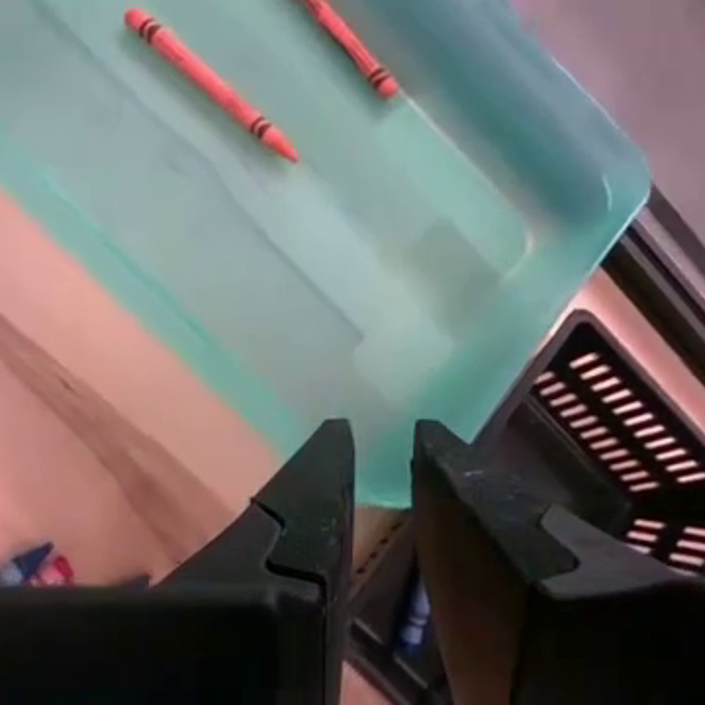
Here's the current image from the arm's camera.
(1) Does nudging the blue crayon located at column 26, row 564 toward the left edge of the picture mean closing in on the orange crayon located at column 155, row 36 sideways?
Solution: no
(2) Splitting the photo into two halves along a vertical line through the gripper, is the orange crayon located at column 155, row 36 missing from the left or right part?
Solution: right
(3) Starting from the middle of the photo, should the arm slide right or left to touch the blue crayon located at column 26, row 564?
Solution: left
